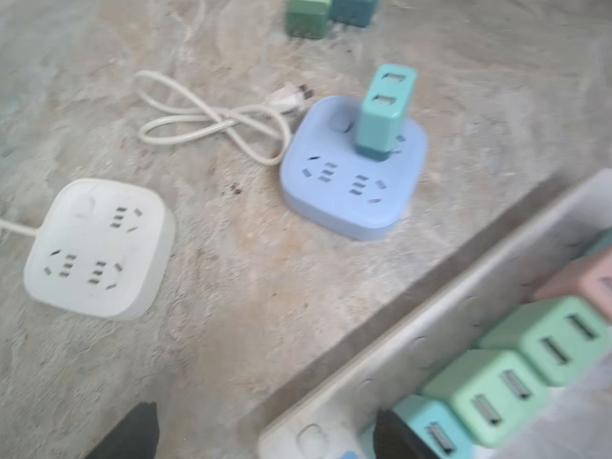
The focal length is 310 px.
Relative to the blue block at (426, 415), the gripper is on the left.
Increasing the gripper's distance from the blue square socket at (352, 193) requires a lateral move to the left.
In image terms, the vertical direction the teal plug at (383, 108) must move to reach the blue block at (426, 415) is down.
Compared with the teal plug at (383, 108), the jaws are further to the left in the image.
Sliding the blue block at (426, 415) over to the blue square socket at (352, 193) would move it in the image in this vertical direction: up.
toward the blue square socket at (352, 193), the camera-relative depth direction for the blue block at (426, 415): farther
